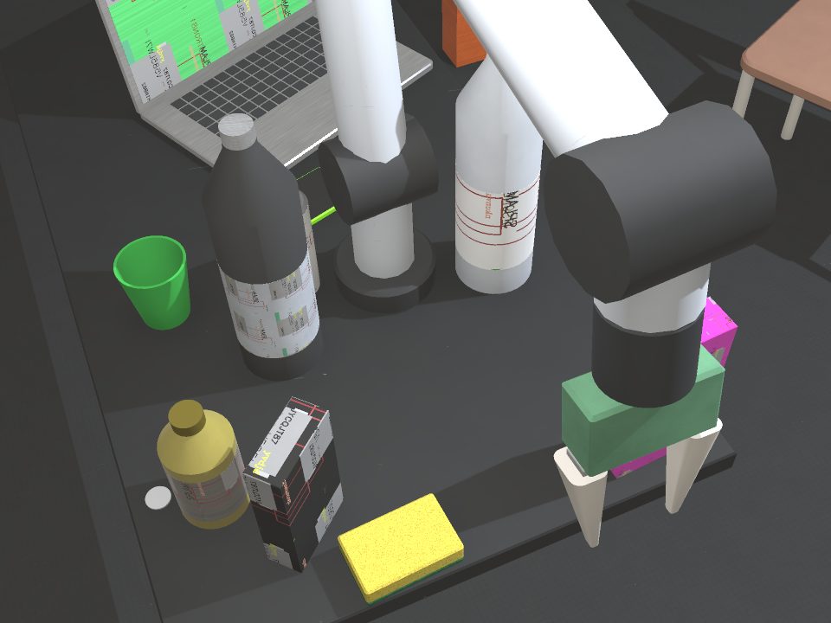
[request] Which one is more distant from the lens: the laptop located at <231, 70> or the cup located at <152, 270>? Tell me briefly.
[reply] The laptop is further away.
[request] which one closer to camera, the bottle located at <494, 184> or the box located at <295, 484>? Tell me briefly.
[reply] That's the box.
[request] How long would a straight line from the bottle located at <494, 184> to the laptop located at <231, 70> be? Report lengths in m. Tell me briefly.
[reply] Estimated: 0.55 m.
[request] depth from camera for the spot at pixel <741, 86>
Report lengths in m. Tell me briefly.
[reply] I'd say 2.15 m.
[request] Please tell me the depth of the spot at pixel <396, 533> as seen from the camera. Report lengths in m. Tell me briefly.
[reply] I'd say 0.93 m.
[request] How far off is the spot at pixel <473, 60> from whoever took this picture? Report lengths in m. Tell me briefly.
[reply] Looks like 2.86 m.
